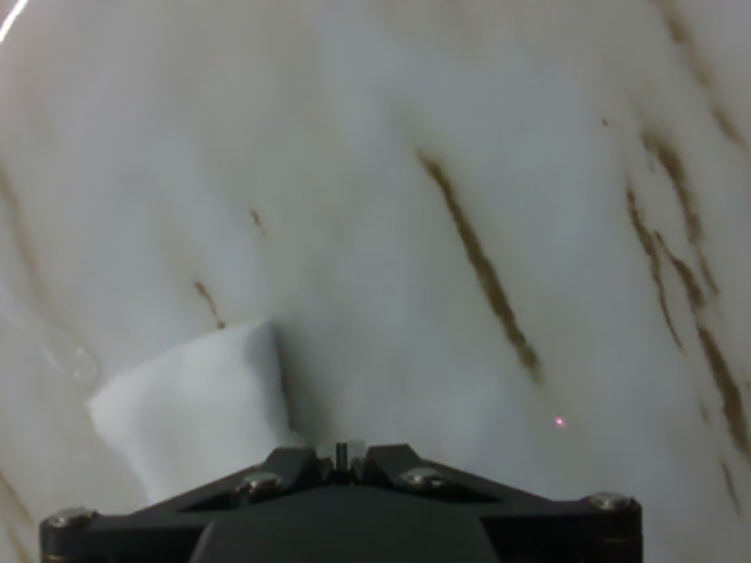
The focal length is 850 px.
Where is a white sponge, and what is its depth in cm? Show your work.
Pixel: (190, 413)
Edges: (111, 447), (280, 379)
Size in pixels = sqrt((280 - 111)^2 + (447 - 379)^2) = 182 px
True size: about 6.3 cm
Depth = focal length * true size / size in pixels = 850 * 6.3 / 182 = 29.4 cm
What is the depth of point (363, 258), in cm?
30.8
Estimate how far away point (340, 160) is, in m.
0.309
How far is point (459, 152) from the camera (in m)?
0.305
